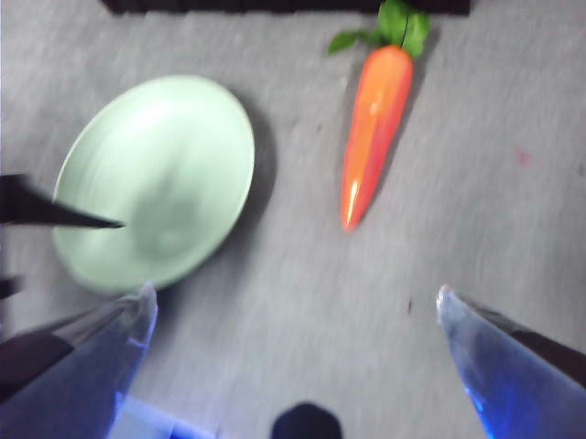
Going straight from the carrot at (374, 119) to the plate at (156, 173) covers 21.0 cm.
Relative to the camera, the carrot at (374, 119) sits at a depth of 30.8 cm.
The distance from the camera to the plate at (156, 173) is 39.0 cm.
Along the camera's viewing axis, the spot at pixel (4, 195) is 25.1 cm out.
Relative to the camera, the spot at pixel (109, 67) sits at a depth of 46.0 cm.
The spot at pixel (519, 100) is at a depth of 31.4 cm.
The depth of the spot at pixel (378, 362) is 28.0 cm.
